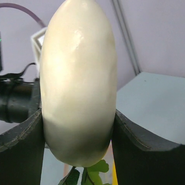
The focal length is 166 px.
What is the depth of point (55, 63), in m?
0.10
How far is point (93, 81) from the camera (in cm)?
10.1
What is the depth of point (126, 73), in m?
0.89
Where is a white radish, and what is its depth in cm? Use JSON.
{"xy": [78, 81], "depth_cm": 10.0}
